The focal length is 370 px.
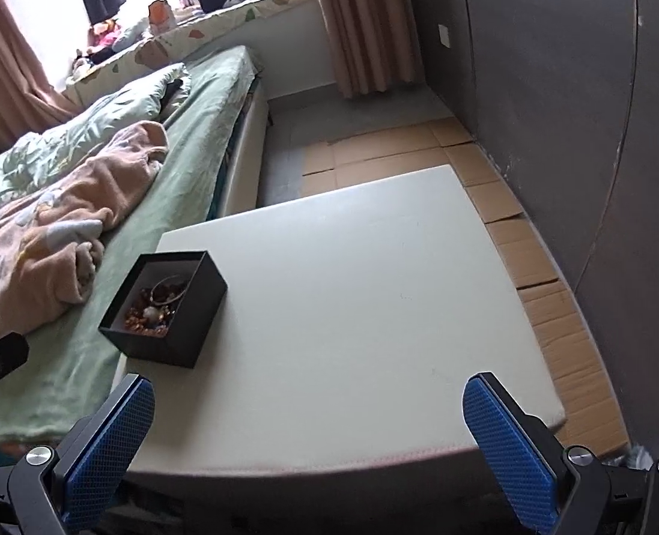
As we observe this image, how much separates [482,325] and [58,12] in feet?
9.417

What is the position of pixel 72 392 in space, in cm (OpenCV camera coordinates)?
(-31.6, 15.6, 36.0)

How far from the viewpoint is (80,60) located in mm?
1717

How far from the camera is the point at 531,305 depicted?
30.97 inches

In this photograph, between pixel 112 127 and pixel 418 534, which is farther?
pixel 112 127

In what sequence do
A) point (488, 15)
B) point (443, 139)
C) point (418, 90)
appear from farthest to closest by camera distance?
point (418, 90) → point (443, 139) → point (488, 15)

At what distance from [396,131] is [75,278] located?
1337 mm

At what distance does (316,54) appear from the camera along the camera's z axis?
165.8 cm

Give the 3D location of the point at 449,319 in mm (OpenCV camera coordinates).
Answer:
(110, 47, 325)

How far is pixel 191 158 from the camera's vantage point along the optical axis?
29.24 inches

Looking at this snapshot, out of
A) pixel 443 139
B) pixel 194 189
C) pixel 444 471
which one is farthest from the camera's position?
pixel 443 139

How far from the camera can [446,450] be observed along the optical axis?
24.4cm

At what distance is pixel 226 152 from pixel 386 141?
692 millimetres

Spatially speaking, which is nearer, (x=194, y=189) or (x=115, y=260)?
(x=115, y=260)

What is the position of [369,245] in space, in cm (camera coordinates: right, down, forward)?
(4.5, -2.4, 41.6)

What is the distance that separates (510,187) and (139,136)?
1.074 metres

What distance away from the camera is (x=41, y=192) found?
82.3 cm

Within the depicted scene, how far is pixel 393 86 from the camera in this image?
5.646ft

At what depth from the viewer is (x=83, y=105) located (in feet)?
5.414

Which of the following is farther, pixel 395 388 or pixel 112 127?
pixel 112 127

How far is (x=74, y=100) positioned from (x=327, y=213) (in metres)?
2.072

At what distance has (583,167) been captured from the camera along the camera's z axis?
0.622 metres

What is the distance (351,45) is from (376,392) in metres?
1.640
